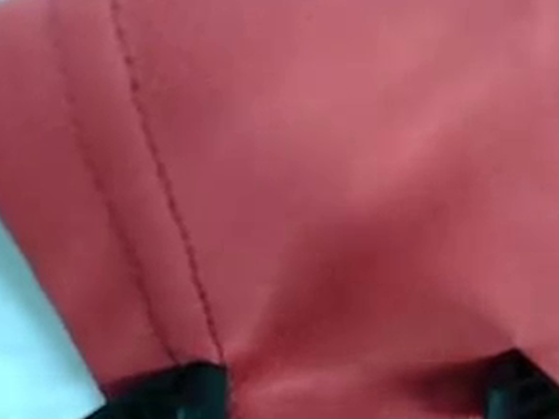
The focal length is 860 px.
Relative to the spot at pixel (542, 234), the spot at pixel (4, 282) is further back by 0.020 m.
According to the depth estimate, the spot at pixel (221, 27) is 0.098 m from the camera.
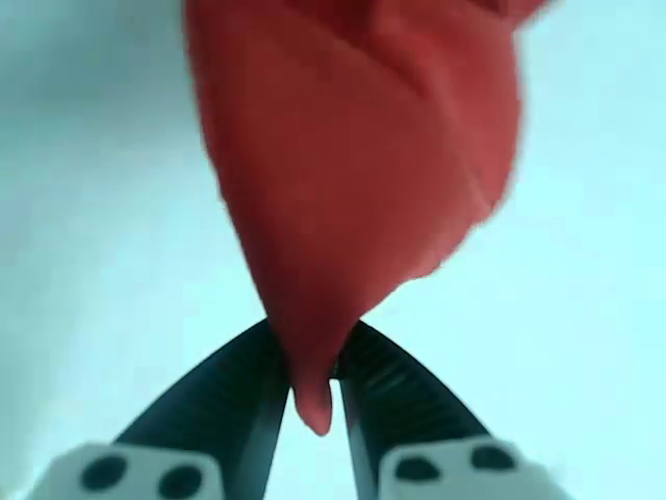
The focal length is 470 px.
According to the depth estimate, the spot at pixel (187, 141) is 0.200 m from the camera.
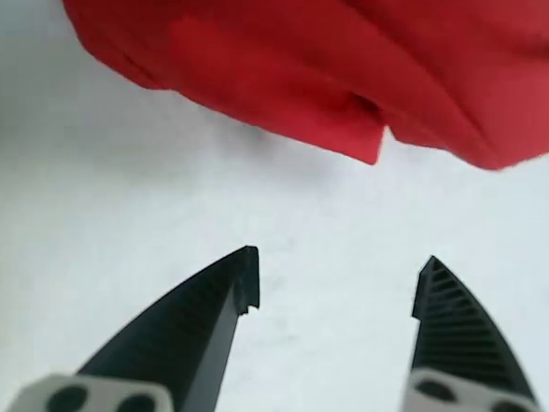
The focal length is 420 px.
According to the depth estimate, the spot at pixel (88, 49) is 0.134 m from the camera.
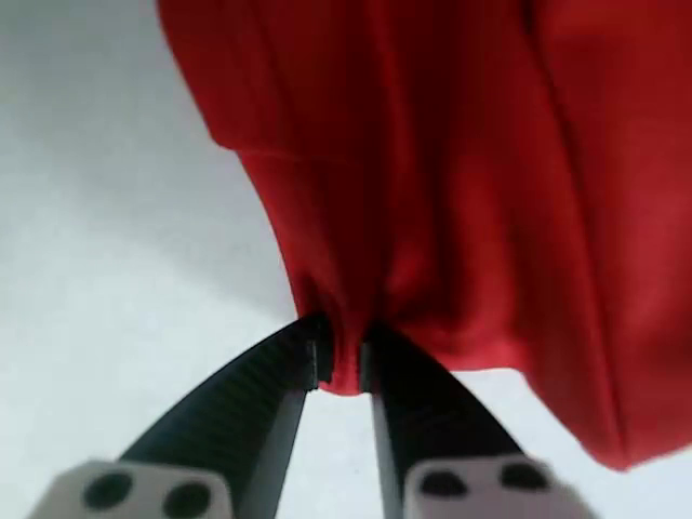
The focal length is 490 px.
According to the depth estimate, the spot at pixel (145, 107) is 0.101 m from the camera.
